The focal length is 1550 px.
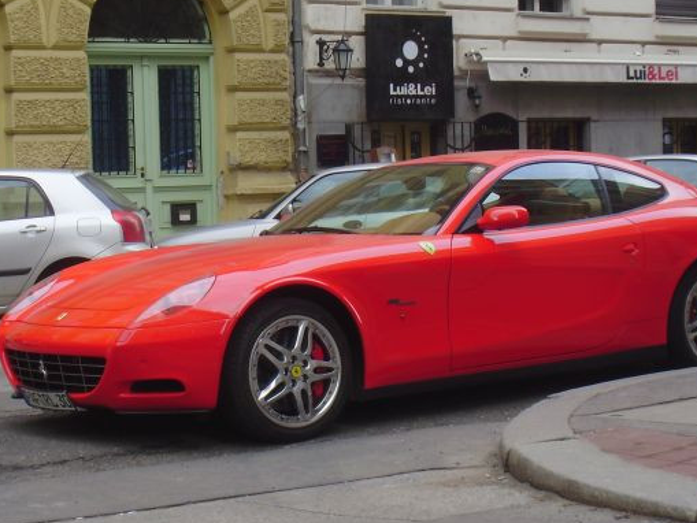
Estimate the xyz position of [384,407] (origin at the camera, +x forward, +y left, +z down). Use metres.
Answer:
(8.67, -0.20, 0.81)

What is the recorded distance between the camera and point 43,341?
760cm

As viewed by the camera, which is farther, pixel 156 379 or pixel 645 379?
pixel 645 379

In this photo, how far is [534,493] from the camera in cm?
636

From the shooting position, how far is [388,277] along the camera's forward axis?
25.7ft

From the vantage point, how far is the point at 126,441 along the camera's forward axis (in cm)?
770

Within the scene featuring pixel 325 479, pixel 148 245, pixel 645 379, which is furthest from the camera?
pixel 148 245

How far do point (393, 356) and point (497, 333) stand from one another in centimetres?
70

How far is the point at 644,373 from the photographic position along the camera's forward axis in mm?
9571

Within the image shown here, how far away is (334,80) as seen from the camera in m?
21.8

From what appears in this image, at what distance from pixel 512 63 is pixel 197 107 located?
15.8 feet

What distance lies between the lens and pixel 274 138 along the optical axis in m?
21.7

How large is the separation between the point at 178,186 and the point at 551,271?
1349 centimetres

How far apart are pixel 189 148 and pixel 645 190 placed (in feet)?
42.8

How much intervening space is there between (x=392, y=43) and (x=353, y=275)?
14827 mm

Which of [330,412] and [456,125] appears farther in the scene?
[456,125]

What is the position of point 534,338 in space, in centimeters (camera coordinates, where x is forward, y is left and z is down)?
(846, -101, 42)

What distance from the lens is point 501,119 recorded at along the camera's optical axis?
2361 cm

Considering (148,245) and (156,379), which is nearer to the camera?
(156,379)

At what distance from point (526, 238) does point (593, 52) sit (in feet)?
53.9

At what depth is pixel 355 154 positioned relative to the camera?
73.0 feet

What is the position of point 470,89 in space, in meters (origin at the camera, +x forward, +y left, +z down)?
(23.07, -1.80, -2.54)

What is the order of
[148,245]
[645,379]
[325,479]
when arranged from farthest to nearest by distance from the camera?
[148,245] > [645,379] > [325,479]
